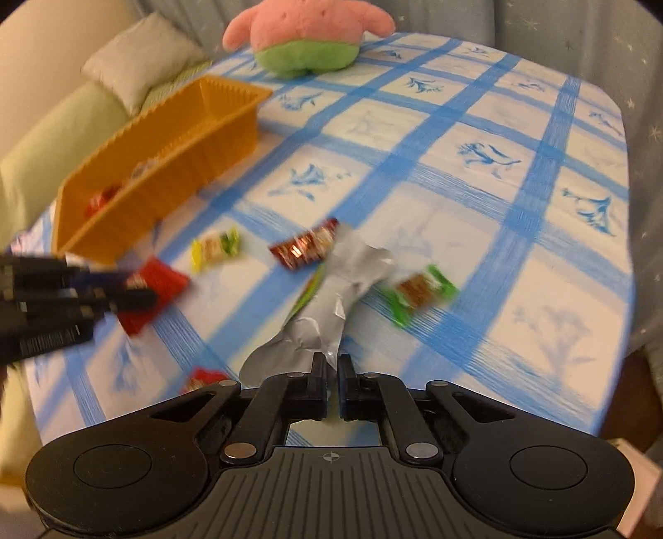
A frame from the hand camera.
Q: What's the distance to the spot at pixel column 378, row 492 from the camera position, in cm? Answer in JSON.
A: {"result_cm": 4.6}
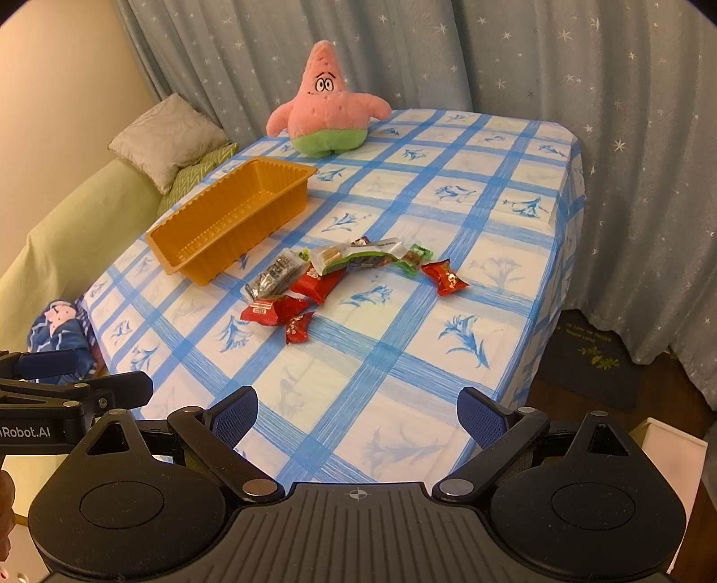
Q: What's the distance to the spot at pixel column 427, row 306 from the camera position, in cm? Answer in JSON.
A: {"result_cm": 33.6}
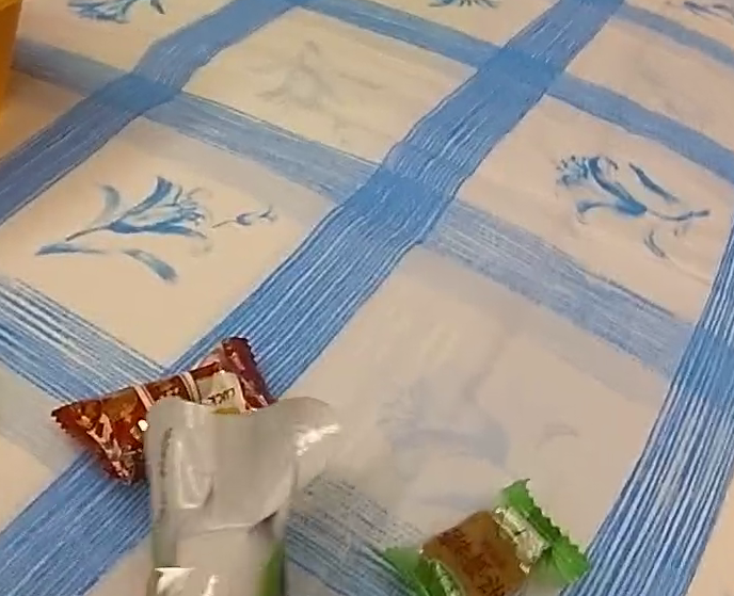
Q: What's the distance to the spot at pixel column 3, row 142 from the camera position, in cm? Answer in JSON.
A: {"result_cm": 27.3}
